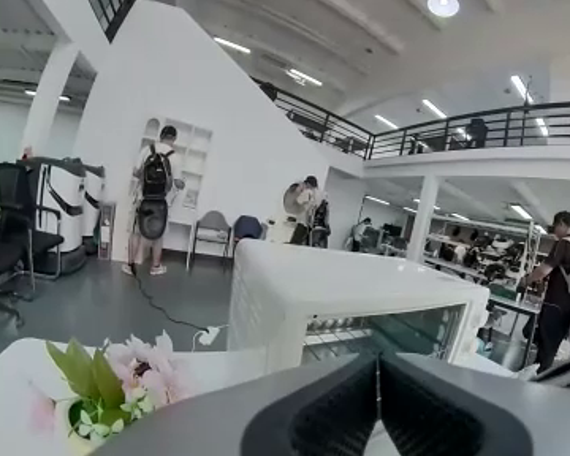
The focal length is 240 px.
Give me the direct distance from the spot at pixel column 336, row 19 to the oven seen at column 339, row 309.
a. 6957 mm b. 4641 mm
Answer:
a. 6957 mm
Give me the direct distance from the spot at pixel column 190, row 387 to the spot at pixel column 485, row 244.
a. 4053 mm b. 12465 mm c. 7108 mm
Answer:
a. 4053 mm
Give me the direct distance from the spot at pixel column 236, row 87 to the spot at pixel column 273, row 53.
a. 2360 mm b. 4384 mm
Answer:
b. 4384 mm
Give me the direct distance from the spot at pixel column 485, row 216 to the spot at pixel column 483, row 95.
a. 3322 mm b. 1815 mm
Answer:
a. 3322 mm
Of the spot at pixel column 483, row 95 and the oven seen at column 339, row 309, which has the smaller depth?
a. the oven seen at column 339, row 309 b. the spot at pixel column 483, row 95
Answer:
a. the oven seen at column 339, row 309
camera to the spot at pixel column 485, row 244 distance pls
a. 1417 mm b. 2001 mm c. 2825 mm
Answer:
c. 2825 mm
